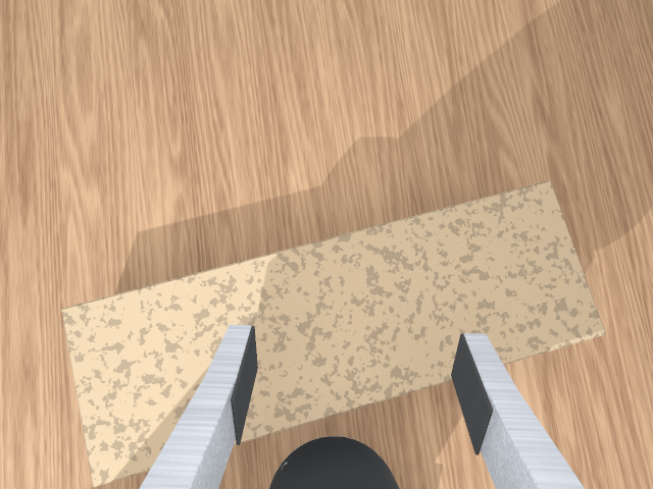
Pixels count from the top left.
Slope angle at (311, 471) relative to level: 90 deg
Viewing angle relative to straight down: 9 deg
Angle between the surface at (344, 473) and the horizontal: 90 deg
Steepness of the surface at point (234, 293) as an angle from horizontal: 0 deg
